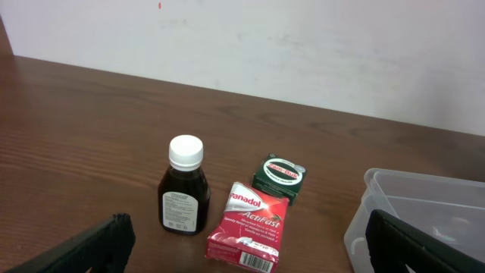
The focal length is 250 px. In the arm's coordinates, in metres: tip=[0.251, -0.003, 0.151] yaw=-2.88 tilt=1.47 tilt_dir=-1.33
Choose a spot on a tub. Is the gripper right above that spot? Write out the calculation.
Tub: pixel (424, 180)
Going straight down, the gripper lands: below the image
Gap right in the image ≈ 0.205 m
Gap up in the image ≈ 0.132 m
Image right, in the arm's axes = (cos(yaw), sin(yaw)) = (cos(-2.88), sin(-2.88)) = (-0.966, -0.259)
Image up, in the arm's axes = (-sin(yaw), cos(yaw)) = (0.259, -0.966)
Move = gap right × image right + gap up × image up = 0.205 × (-0.966, -0.259) + 0.132 × (0.259, -0.966) = (-0.164, -0.181) m
Target = tip + move = (0.251, -0.003) + (-0.164, -0.181) = (0.087, -0.184) m
Length of the move = √((-0.164)² + (-0.181)²) = 0.244 m
Lined up (within 0.02 m)? 0.244 ≥ 0.02, so no
